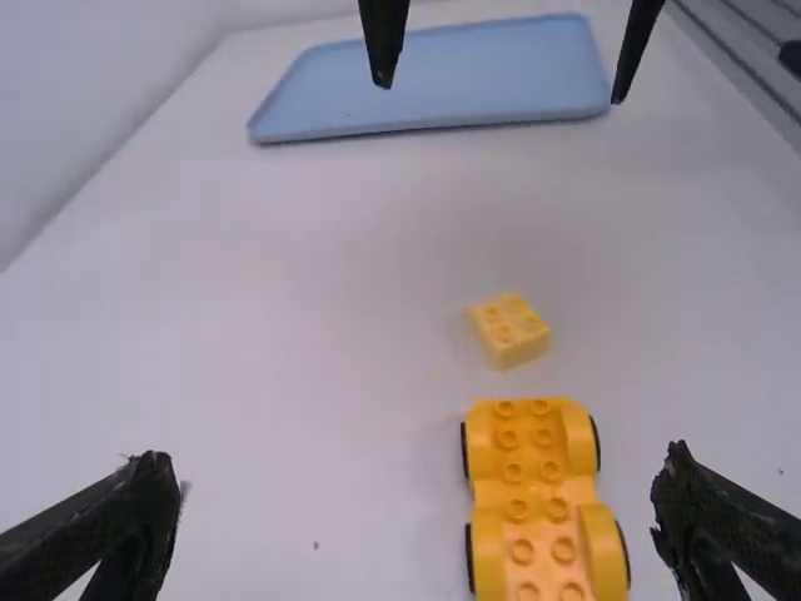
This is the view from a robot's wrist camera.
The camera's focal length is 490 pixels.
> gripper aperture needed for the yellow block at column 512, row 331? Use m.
0.035
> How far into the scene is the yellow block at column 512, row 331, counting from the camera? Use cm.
26.8
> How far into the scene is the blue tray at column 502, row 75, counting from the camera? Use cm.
53.8
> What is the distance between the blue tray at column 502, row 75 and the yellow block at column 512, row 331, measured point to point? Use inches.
15.1
